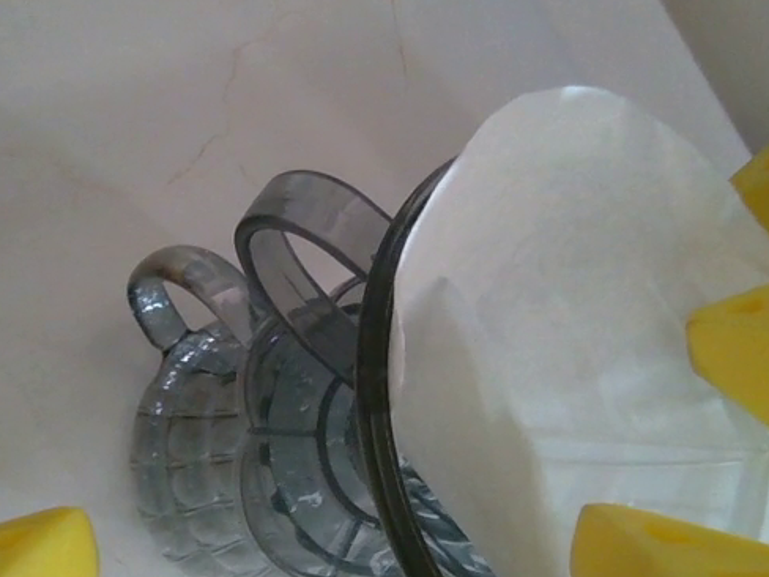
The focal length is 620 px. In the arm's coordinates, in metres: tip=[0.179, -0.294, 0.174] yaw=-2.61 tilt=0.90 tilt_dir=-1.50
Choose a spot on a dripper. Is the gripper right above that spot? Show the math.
Dripper: at (374, 402)
Going straight down, the gripper lands at: (333, 537)
Gap right in the picture ≈ 0.000 m
Gap up in the picture ≈ 0.018 m
Picture right, in the arm's axes = (cos(yaw), sin(yaw)) = (cos(-2.61), sin(-2.61)) = (-0.862, -0.507)
Picture up, in the arm's axes = (-sin(yaw), cos(yaw)) = (0.507, -0.862)
Move = gap right × picture right + gap up × picture up = 0.000 × (-0.862, -0.507) + 0.018 × (0.507, -0.862) = (0.009, -0.016) m
New position = tip + move = (0.179, -0.294) + (0.009, -0.016) = (0.188, -0.310) m
Length of the move = √(0.009² + (-0.016)²) = 0.018 m
Lined up (within 0.02 m)? 0.018 < 0.02, so yes
